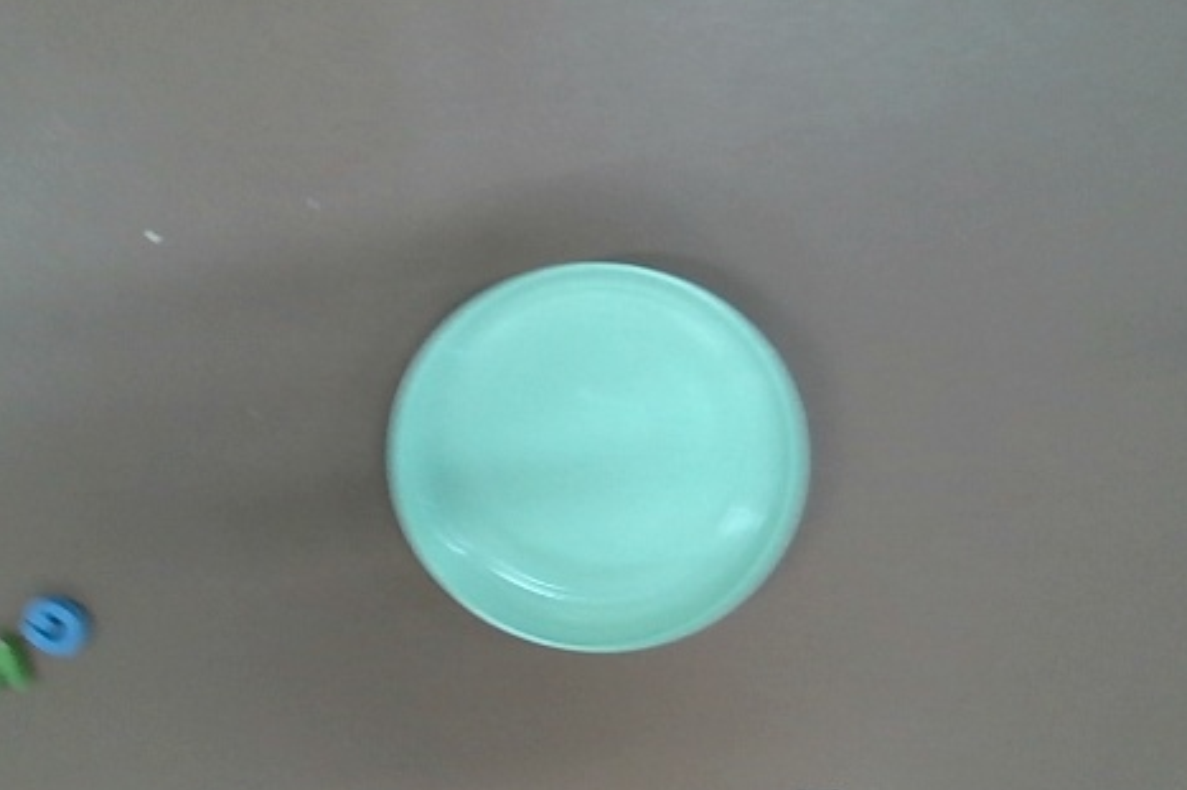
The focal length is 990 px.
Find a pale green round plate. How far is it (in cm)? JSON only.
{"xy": [601, 428], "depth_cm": 49.1}
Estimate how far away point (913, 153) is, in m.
0.446
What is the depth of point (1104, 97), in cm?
43.5
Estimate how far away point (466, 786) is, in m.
0.567
